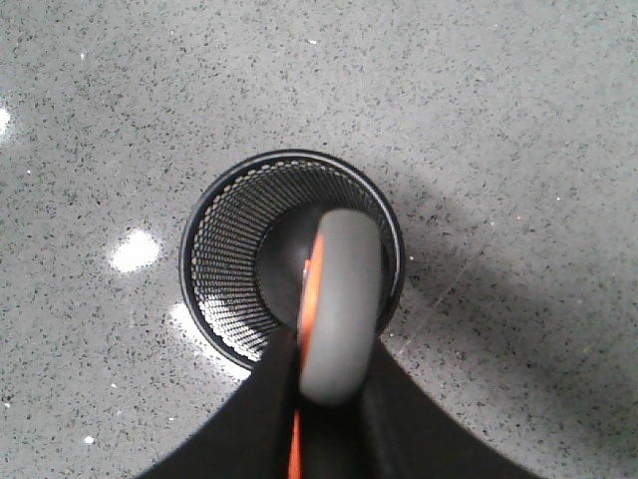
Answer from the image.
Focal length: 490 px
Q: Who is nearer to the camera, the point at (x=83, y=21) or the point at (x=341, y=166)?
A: the point at (x=341, y=166)
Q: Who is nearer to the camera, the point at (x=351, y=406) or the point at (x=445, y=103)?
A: the point at (x=351, y=406)
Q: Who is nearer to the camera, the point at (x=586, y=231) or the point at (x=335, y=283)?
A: the point at (x=335, y=283)
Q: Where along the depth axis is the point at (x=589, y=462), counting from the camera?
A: 10.0 inches
